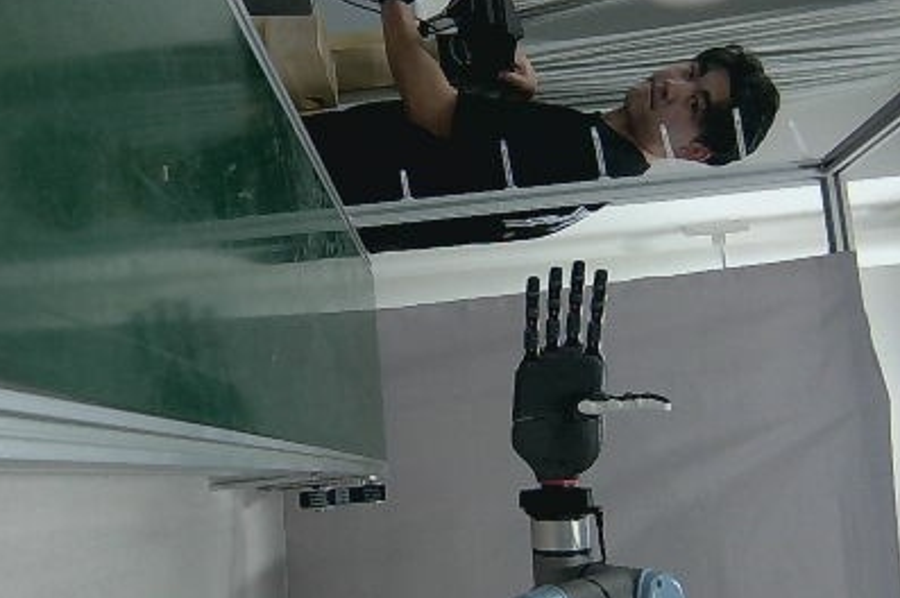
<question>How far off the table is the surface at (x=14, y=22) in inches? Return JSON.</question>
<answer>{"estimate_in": 0.0}</answer>
